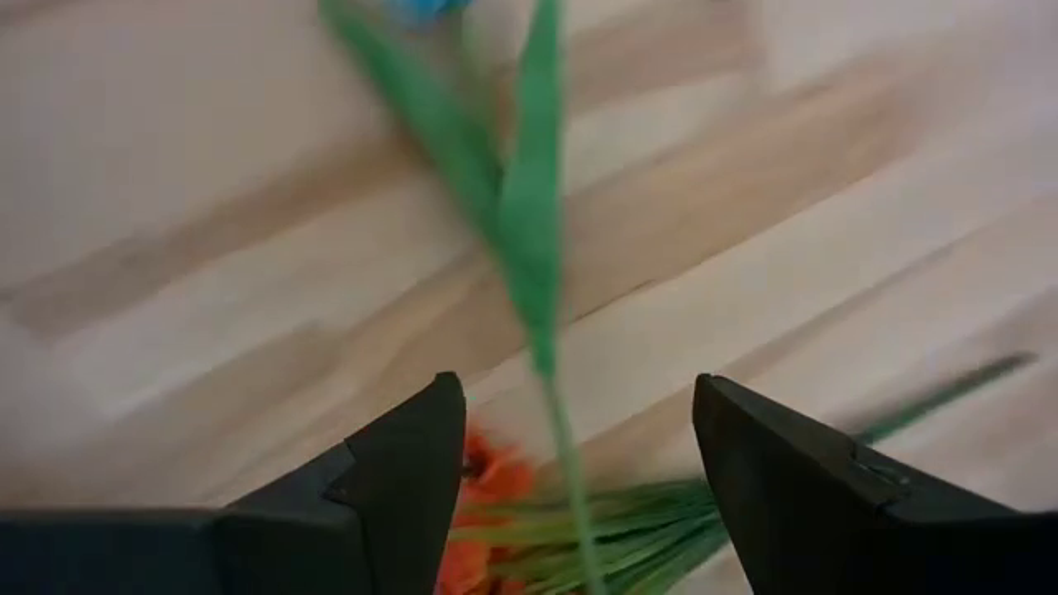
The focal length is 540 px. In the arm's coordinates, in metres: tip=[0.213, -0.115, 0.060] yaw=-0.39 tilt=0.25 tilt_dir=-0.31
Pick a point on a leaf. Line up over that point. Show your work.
Leaf: at (533, 215)
Spot straight below the gripper: (511, 292)
Error right in the image ≈ 0.007 m
Error up in the image ≈ 0.025 m
Image right, in the arm's axes = (cos(yaw), sin(yaw)) = (cos(-0.39), sin(-0.39)) = (0.925, -0.380)
Image up, in the arm's axes = (-sin(yaw), cos(yaw)) = (0.380, 0.925)
Move = error right * image right + error up * image up = 0.007 * (0.925, -0.380) + 0.025 * (0.380, 0.925) = (0.016, 0.020) m
New position = tip + move = (0.213, -0.115) + (0.016, 0.020) = (0.229, -0.095) m
Length of the move = sqrt(0.016^2 + 0.020^2) = 0.026 m
Lined up already (within 0.02 m)? 0.026 >= 0.02, so no
